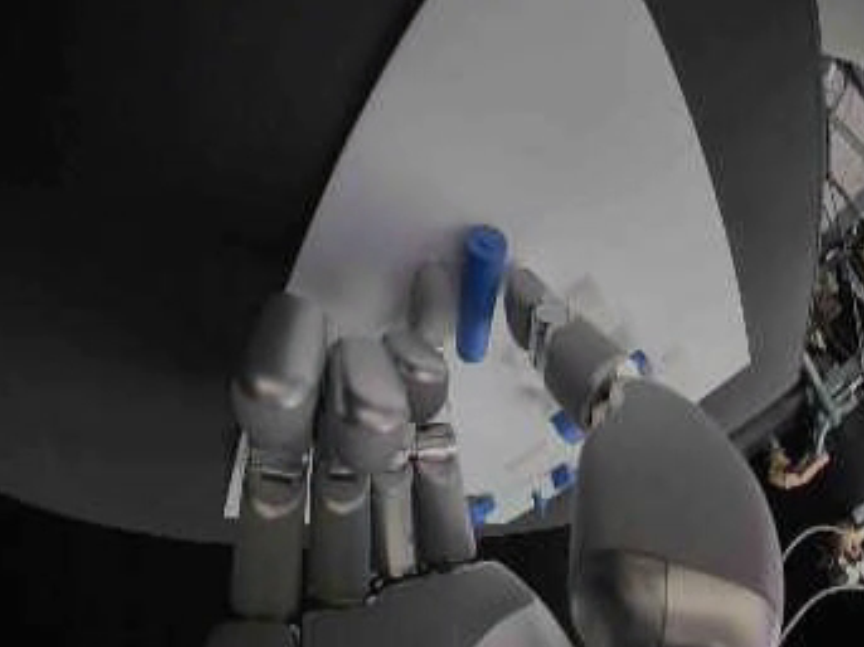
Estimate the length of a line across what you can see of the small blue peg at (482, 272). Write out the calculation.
Physical span ≈ 5.1 cm
Edges: (478, 361), (485, 225)
Span in the image = √((485 − 478)² + (361 − 225)²) = 136 px
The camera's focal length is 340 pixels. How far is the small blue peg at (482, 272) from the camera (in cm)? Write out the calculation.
Depth = focal length × physical span ÷ span in the image = 340 × 5.1 ÷ 136 = 12.7 cm
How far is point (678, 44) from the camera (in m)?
0.075
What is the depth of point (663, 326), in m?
0.187
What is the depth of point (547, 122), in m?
0.092
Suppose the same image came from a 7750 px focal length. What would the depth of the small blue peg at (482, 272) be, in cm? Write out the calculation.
Depth = focal length × physical span ÷ span in the image = 7750 × 5.1 ÷ 136 = 290.6 cm
